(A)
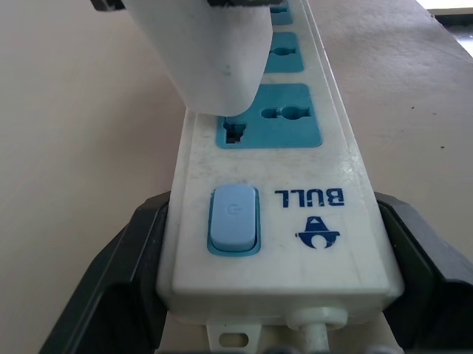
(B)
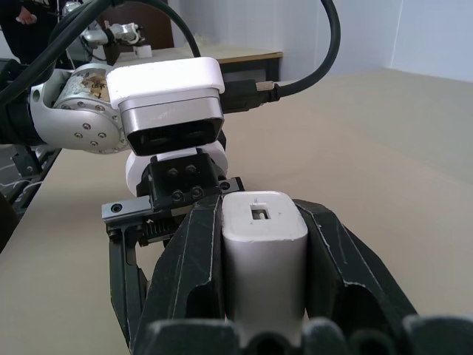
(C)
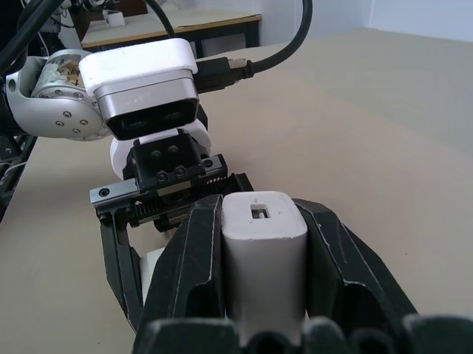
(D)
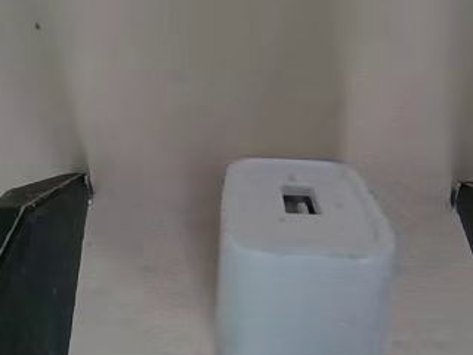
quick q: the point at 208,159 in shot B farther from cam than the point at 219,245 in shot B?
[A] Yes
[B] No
[A]
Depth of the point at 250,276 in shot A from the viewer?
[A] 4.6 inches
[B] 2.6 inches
[B]
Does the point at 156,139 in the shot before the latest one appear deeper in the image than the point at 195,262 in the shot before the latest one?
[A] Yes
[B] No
[A]
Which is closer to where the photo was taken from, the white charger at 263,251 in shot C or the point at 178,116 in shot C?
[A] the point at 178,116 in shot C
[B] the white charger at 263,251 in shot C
[B]
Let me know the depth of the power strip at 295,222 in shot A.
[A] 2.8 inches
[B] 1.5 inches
[A]
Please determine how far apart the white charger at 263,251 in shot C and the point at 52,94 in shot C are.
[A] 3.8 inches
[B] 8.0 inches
[B]
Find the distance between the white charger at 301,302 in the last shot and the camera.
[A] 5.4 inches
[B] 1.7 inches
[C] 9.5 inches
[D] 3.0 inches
[D]
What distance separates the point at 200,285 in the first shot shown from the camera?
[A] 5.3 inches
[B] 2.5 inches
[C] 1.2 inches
[B]
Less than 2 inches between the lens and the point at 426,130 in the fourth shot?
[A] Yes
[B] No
[B]
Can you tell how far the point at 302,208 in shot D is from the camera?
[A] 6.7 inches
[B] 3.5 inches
[B]
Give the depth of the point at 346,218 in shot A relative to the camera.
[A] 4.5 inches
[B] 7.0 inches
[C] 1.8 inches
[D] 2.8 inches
[D]
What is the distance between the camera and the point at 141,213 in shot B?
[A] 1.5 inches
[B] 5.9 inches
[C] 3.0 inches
[B]
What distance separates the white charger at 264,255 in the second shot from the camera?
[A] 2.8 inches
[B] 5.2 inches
[A]
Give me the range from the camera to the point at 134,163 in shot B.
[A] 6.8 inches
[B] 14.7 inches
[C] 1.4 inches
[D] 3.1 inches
[A]
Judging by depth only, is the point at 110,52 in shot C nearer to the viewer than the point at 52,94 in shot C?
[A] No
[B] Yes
[B]
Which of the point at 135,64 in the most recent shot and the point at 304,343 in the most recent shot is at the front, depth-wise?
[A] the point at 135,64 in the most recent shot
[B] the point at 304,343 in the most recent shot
[B]
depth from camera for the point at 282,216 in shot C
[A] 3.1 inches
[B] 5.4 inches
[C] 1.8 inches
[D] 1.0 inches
[A]
